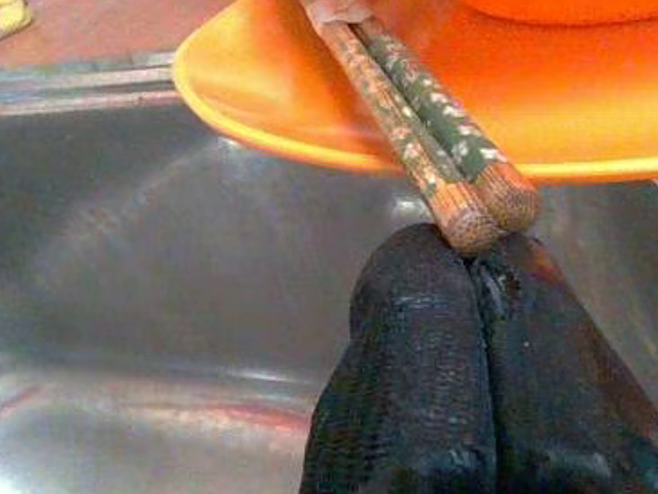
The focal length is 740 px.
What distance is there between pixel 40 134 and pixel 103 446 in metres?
0.15

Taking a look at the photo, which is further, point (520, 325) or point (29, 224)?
point (29, 224)

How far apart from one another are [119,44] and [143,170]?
7.3 centimetres

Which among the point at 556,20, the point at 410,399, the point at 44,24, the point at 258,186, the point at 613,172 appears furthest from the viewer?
the point at 44,24

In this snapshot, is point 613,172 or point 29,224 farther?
point 29,224

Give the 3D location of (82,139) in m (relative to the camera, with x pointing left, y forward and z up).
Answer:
(0.088, 0.268, 0.038)

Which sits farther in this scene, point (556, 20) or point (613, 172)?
point (556, 20)

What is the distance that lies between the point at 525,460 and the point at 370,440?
0.01 metres

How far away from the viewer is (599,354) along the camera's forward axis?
70mm

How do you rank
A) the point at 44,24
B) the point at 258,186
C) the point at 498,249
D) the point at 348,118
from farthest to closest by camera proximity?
the point at 44,24
the point at 258,186
the point at 348,118
the point at 498,249

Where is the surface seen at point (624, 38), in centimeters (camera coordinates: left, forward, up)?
(-6.9, 16.3, 4.9)

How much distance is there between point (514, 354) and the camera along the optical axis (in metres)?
0.07

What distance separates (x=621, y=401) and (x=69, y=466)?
326mm

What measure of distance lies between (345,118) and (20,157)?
18.0 centimetres

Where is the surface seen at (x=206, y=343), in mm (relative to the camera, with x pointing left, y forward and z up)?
(52, 323, -42)

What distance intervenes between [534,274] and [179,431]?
283 mm

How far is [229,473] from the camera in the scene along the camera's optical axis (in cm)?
31.8

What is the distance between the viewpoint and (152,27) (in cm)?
30.9

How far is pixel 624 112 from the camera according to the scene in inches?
5.35

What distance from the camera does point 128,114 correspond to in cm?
25.3

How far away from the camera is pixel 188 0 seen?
12.66 inches

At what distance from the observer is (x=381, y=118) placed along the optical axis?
120 mm

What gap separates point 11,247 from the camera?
318mm
